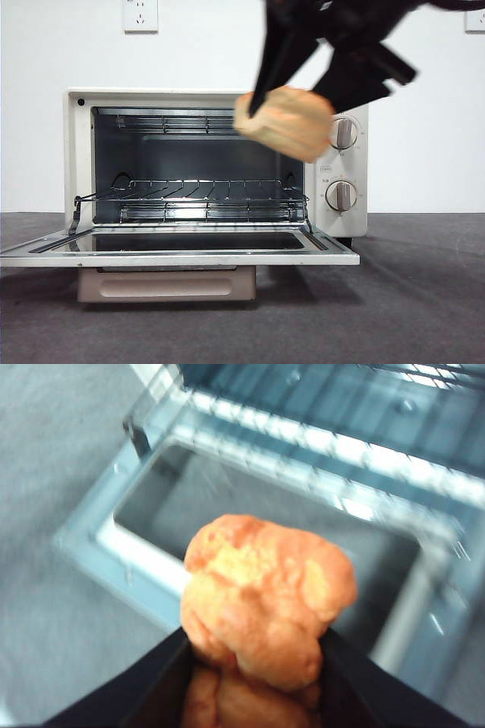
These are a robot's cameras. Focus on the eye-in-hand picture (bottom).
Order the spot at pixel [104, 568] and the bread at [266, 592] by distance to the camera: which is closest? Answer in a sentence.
Pretty sure it's the bread at [266, 592].
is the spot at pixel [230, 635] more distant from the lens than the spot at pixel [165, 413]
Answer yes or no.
No
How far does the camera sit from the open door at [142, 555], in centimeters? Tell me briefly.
Maybe 32.2 cm.
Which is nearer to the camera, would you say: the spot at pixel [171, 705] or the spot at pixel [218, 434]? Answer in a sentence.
The spot at pixel [171, 705] sits closer.
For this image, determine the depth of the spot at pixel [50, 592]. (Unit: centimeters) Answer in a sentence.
That's 33.6 cm.
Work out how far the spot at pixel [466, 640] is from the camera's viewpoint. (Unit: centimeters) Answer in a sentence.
It's about 22.8 cm away.
